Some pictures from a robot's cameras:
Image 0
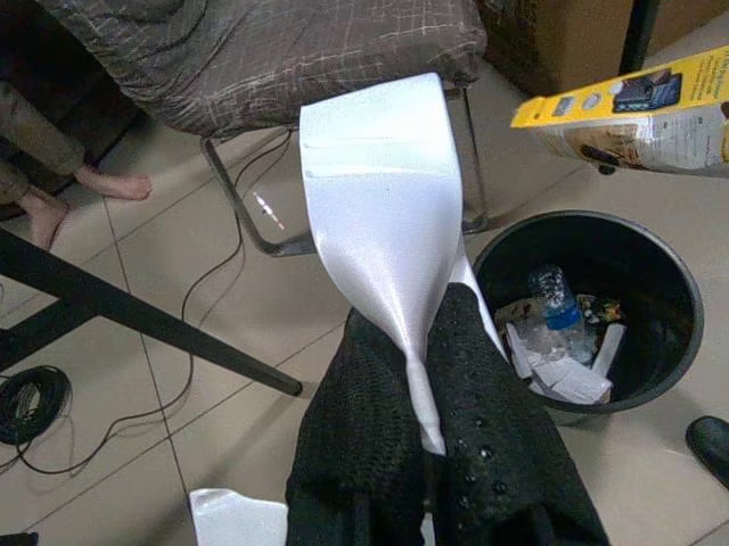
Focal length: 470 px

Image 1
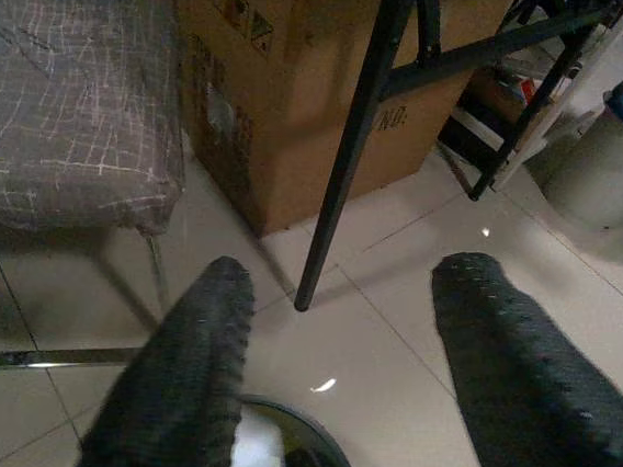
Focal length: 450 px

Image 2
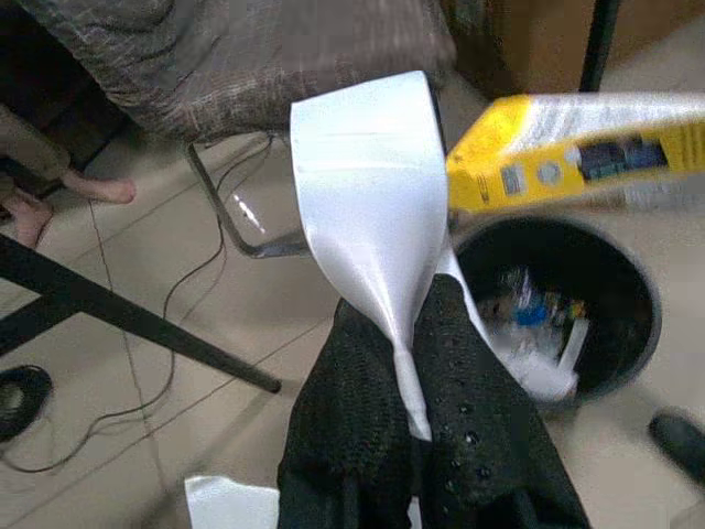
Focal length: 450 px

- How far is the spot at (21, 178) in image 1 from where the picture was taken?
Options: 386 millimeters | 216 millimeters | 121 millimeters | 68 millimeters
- 386 millimeters
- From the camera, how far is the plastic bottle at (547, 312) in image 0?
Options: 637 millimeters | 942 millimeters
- 637 millimeters
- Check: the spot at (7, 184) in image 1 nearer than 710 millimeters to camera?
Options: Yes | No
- Yes
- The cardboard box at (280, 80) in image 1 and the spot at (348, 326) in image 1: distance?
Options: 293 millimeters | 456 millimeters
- 456 millimeters
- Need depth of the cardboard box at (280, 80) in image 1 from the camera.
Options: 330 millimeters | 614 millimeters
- 614 millimeters
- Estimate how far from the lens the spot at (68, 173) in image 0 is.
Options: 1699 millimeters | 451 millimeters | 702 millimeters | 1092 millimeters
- 1092 millimeters
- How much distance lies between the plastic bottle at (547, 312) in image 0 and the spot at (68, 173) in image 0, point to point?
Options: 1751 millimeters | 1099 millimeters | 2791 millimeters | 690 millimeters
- 1099 millimeters
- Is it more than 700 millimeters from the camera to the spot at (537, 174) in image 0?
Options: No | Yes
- Yes
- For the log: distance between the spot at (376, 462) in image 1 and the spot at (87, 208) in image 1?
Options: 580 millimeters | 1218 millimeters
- 580 millimeters
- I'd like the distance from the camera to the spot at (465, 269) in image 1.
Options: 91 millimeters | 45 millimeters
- 91 millimeters
